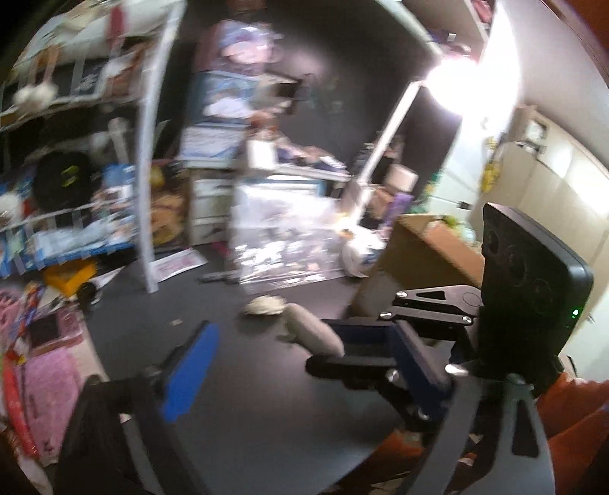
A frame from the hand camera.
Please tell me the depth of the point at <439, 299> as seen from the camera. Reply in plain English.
Approximately 0.160 m.
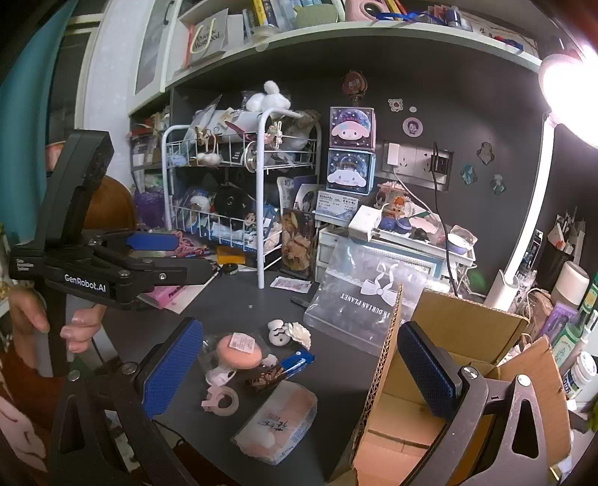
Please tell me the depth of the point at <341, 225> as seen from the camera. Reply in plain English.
Approximately 0.455 m.
